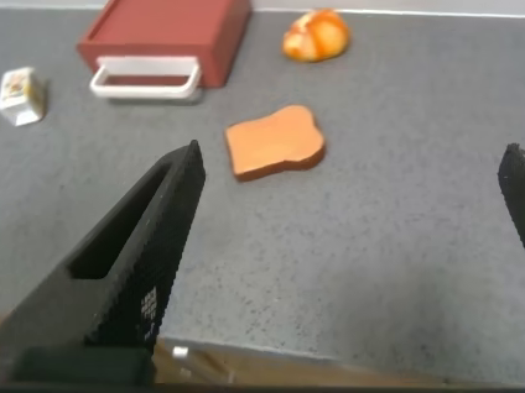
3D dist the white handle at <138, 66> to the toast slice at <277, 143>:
25 cm
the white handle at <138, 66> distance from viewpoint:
57 cm
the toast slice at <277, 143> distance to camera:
50 cm
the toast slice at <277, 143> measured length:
12 cm
